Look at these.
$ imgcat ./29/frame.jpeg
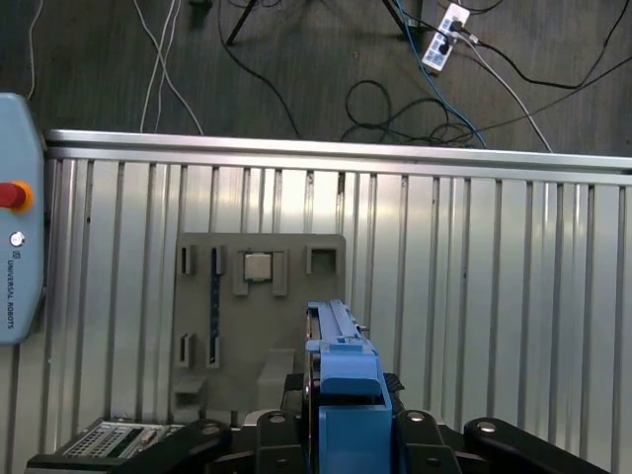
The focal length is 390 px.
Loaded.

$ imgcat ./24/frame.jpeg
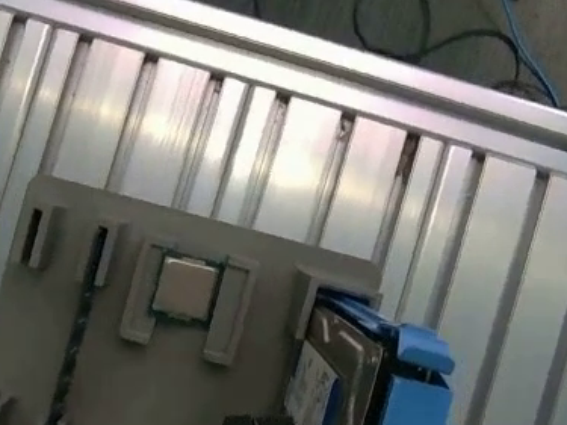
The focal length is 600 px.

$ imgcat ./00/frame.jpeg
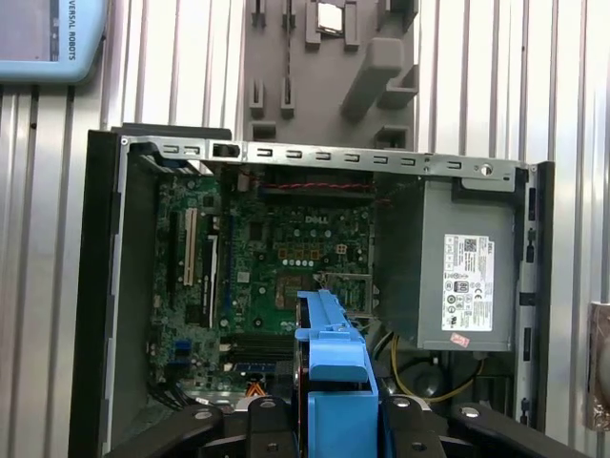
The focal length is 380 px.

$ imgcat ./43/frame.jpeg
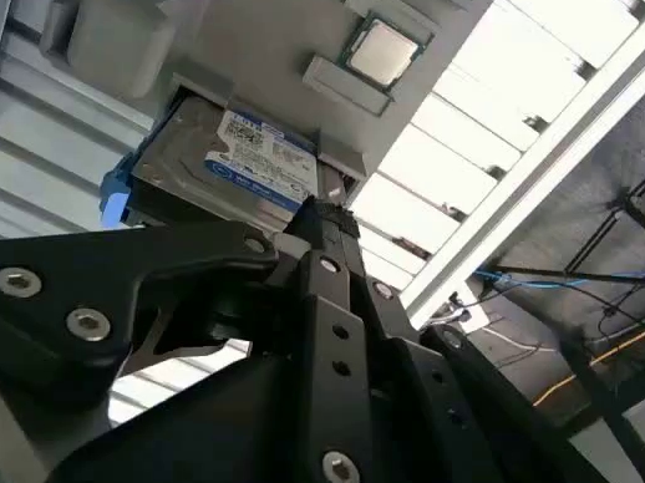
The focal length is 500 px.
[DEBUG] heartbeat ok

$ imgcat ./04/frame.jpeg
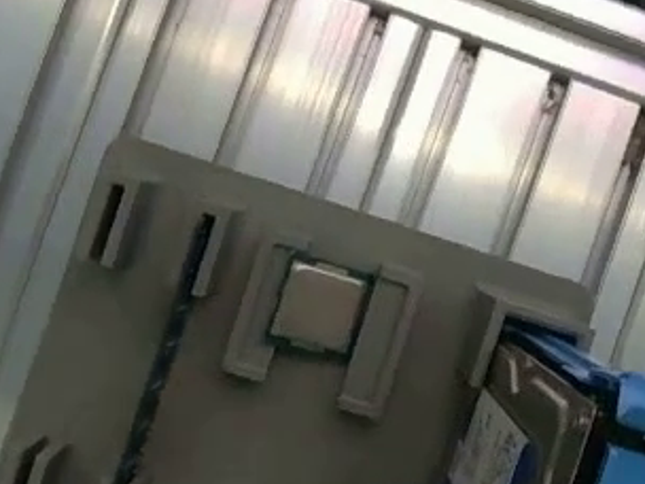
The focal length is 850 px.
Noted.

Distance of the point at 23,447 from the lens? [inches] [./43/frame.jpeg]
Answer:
From where the picture was taken, the point at 23,447 is about 2.4 inches away.
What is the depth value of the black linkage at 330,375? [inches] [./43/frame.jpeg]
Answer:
The range from the camera to the black linkage at 330,375 is 3.2 inches.
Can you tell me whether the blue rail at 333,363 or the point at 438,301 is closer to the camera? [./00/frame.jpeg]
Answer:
Comparing the blue rail at 333,363 with the point at 438,301, the nearer to the camera is the blue rail at 333,363.
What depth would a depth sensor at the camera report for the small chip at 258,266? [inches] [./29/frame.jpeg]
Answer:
The distance from the camera to the small chip at 258,266 is 18.7 inches.
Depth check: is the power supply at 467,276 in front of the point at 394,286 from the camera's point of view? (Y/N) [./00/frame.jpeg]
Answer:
Y
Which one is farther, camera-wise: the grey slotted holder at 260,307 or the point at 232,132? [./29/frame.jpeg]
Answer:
Between the point at 232,132 and the grey slotted holder at 260,307, the one that lies farther from the camera is the point at 232,132.
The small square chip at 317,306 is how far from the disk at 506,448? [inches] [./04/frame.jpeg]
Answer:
The small square chip at 317,306 lies at a distance from the disk at 506,448 of about 4.1 inches.
